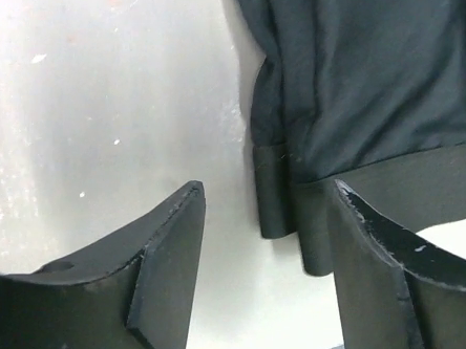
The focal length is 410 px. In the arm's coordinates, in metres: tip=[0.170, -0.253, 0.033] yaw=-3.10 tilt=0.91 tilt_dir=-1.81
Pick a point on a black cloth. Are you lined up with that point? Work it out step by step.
Black cloth: pixel (406, 8)
Where the gripper would land if lowered straight down: (245, 183)
Gap right in the picture ≈ 0.070 m
Gap up in the picture ≈ 0.075 m
Picture right, in the arm's axes = (cos(yaw), sin(yaw)) = (cos(-3.10), sin(-3.10)) = (-0.999, -0.042)
Picture up, in the arm's axes = (-sin(yaw), cos(yaw)) = (0.042, -0.999)
Move = gap right × picture right + gap up × picture up = 0.070 × (-0.999, -0.042) + 0.075 × (0.042, -0.999) = (-0.067, -0.078) m
Target = tip + move = (0.170, -0.253) + (-0.067, -0.078) = (0.103, -0.331) m
Distance to move = √((-0.067)² + (-0.078)²) = 0.103 m
Lined up (within 0.02 m)? 0.103 ≥ 0.02, so no
